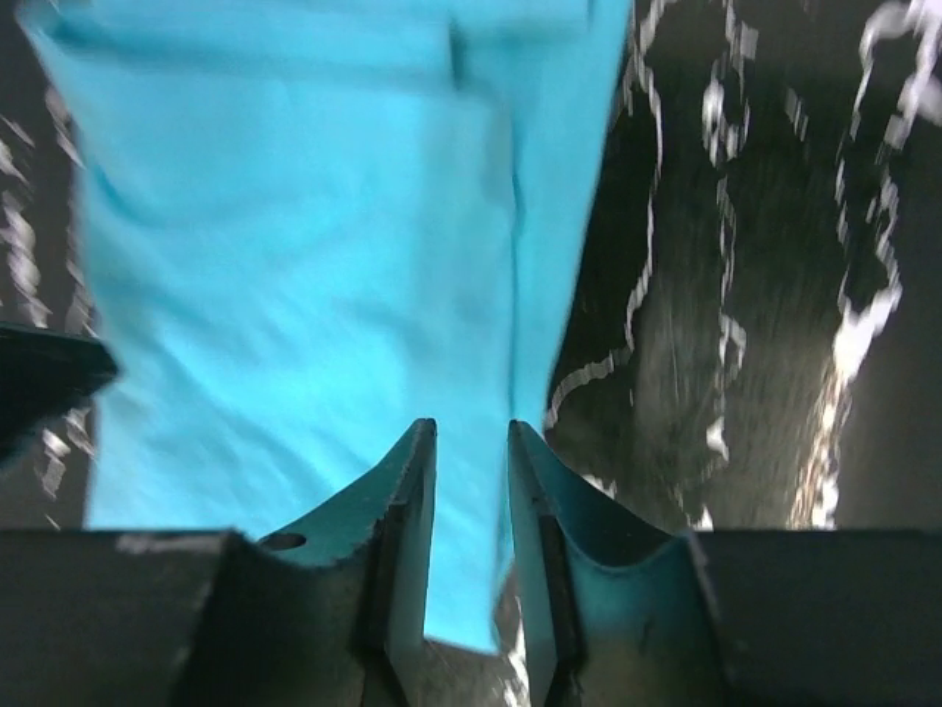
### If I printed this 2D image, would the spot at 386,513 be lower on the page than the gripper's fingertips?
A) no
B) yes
B)

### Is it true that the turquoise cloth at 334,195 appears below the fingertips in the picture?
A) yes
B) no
B)

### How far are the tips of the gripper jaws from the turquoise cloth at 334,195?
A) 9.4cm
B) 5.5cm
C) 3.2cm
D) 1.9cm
A)

